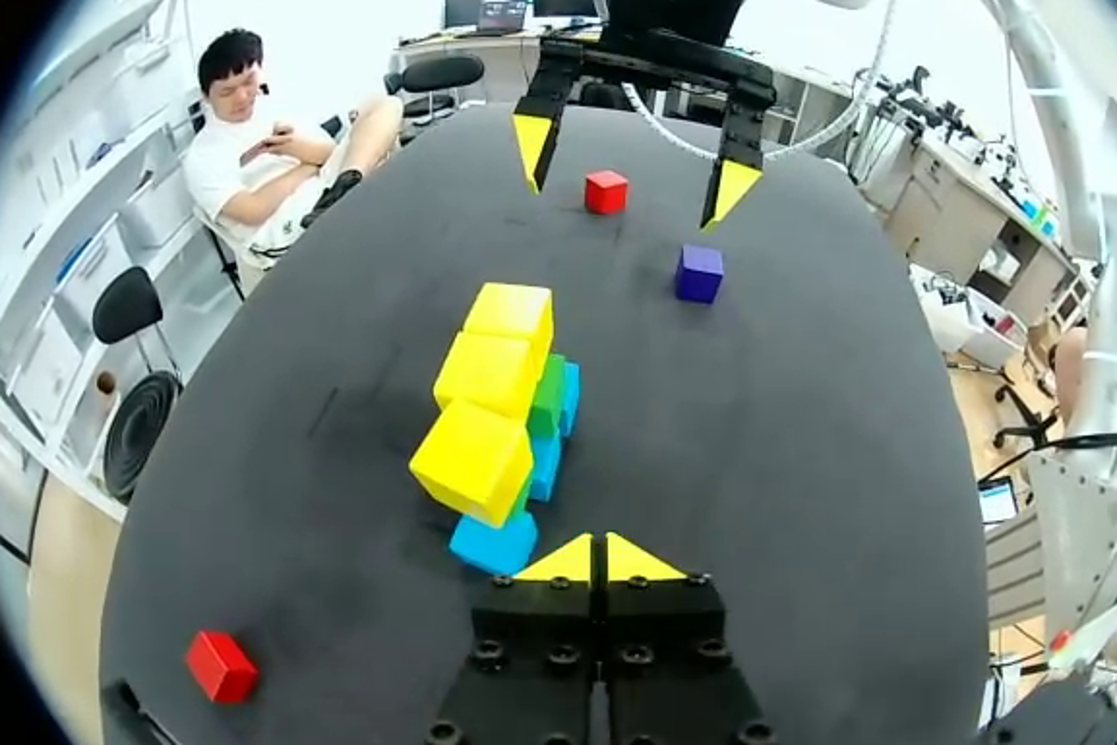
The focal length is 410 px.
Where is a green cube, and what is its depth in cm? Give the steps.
Pixel: (546, 405)
Endpoints: (540, 438), (554, 354)
Size in pixels = √((554 - 540)² + (438 - 354)²) = 85 px
Real size ≈ 3.9 cm
Depth = focal length × real size / size in pixels = 410 × 3.9 / 85 = 18.8 cm
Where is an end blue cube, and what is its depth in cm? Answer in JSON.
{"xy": [701, 268], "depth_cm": 28.2}
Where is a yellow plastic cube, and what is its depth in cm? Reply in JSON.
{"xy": [508, 308], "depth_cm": 16.4}
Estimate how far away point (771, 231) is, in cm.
38.0
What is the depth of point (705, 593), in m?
0.072
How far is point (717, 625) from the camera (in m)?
0.064
